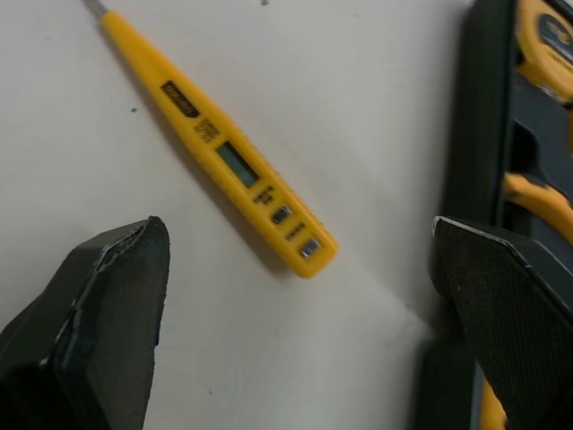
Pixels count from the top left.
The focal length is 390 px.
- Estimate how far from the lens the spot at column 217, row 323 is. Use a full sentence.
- The range from the camera to the spot at column 217, row 323 is 10.8 centimeters.
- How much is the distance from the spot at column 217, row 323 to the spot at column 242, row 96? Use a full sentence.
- The segment joining the spot at column 217, row 323 and the spot at column 242, row 96 has a length of 7.3 centimeters.
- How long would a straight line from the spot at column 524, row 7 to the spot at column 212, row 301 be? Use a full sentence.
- Measured in 3D, the distance from the spot at column 524, row 7 to the spot at column 212, row 301 is 19.4 centimeters.
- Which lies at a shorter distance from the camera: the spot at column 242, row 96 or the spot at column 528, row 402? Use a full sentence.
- Out of the spot at column 242, row 96 and the spot at column 528, row 402, closest to the camera is the spot at column 528, row 402.
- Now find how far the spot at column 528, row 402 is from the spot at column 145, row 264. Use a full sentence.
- The spot at column 145, row 264 and the spot at column 528, row 402 are 7.4 centimeters apart.
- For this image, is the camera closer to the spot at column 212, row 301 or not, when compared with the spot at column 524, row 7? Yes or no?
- Yes
